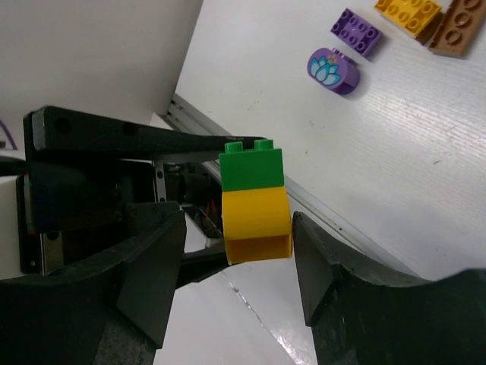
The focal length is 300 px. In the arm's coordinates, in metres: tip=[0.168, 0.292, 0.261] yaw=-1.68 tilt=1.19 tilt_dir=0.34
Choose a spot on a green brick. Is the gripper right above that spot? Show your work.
Green brick: pixel (248, 169)
Going straight down, the gripper lands at: (415, 218)
Gap right in the image: about 0.006 m, after correcting for the viewing angle (in raw pixels, the point is left of the landing spot)
Gap up in the image: about 0.025 m
Image right, in the arm's axes = (cos(yaw), sin(yaw)) = (cos(-1.68), sin(-1.68)) = (-0.109, -0.994)
Image up, in the arm's axes = (-sin(yaw), cos(yaw)) = (0.994, -0.109)
Move = gap right * image right + gap up * image up = 0.006 * (-0.109, -0.994) + 0.025 * (0.994, -0.109) = (0.024, -0.009) m
Target = tip + move = (0.168, 0.292) + (0.024, -0.009) = (0.192, 0.283) m
Length of the move = sqrt(0.024^2 + (-0.009)^2) = 0.026 m
Lined up (within 0.02 m)? 0.026 >= 0.02, so no
